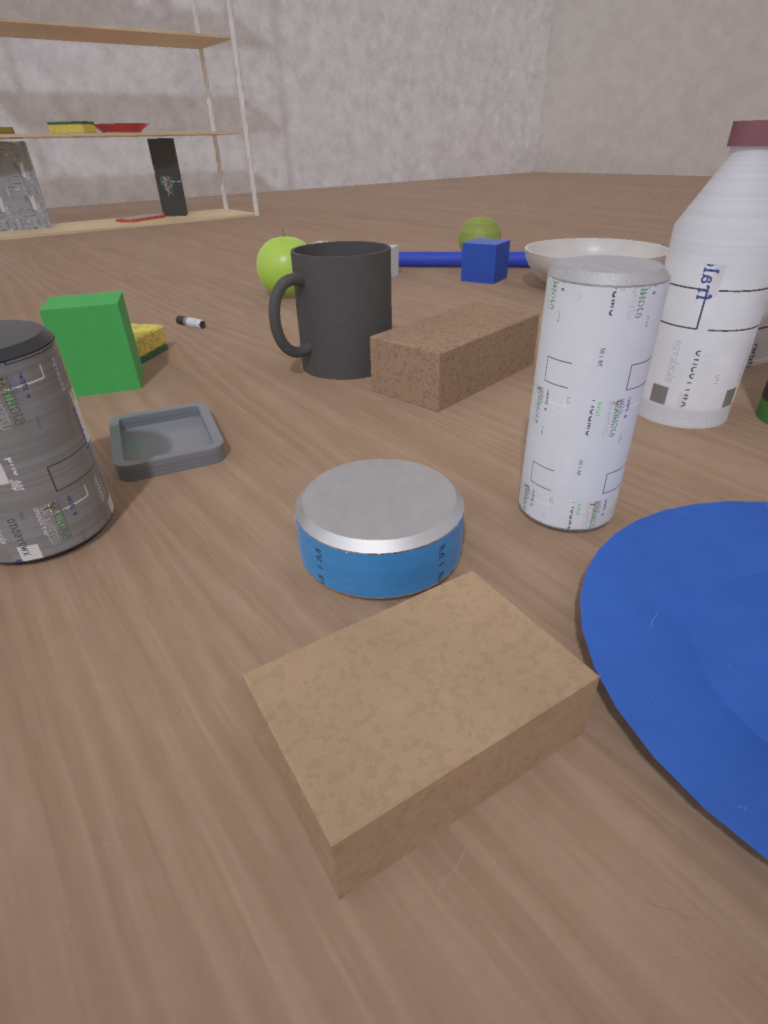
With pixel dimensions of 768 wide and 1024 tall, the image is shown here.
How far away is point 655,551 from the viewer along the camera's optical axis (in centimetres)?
27.4

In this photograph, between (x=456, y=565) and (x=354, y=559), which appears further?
(x=456, y=565)

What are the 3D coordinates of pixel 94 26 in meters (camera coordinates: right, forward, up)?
(-0.692, 1.334, 1.160)

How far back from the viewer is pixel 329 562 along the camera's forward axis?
0.848 ft

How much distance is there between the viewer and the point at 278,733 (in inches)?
6.73

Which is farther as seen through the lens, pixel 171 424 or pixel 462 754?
pixel 171 424

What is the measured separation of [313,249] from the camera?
1.720 feet

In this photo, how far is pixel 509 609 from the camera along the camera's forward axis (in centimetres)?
21.4

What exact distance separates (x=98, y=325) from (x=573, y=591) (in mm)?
436

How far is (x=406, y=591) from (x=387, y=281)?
336 mm

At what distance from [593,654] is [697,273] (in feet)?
0.939

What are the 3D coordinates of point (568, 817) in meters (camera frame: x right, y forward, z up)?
(0.059, 0.180, -0.098)

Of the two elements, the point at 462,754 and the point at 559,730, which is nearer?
the point at 462,754

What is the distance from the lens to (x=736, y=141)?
0.340 m

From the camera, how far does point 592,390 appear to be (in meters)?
0.260

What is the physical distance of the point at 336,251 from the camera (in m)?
0.534

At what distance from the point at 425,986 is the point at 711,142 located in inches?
143.95
